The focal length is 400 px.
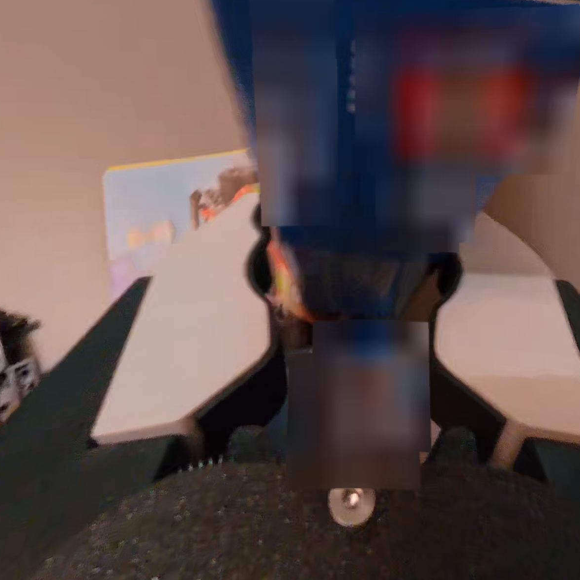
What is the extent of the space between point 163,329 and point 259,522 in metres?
0.042

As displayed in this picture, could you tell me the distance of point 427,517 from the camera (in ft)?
0.166

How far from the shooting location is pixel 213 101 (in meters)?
0.195

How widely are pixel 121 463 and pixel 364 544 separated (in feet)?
0.117

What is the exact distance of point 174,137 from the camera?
191 millimetres

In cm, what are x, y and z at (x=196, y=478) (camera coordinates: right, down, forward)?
(-1.1, 2.3, 5.8)

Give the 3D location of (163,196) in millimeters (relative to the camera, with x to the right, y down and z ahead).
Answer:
(-54, -44, 184)

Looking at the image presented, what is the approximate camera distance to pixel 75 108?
0.641ft

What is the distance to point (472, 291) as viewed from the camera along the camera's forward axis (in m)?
0.082

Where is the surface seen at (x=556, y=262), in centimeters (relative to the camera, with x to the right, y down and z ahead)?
(13.0, -1.4, 17.2)

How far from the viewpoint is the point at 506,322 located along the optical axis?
0.246ft

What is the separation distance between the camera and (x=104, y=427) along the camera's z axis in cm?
7.0

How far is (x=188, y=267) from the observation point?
9.8 cm

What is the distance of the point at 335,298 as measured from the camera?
113 millimetres
